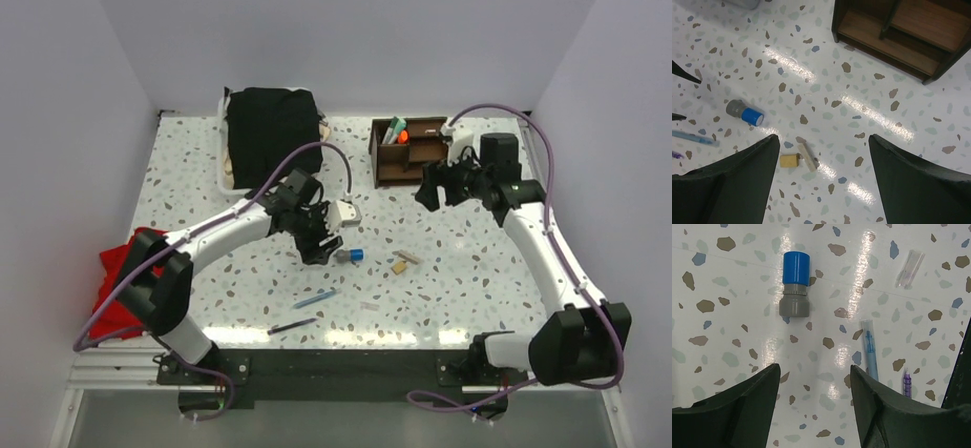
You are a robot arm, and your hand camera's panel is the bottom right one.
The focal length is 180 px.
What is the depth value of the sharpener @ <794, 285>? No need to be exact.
~18 centimeters.
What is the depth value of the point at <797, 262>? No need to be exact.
~18 centimeters.
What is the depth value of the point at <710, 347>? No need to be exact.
~21 centimeters.
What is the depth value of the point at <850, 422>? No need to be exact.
~25 centimeters.
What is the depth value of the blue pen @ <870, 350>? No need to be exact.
~22 centimeters.
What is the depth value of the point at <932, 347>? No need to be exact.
~24 centimeters.
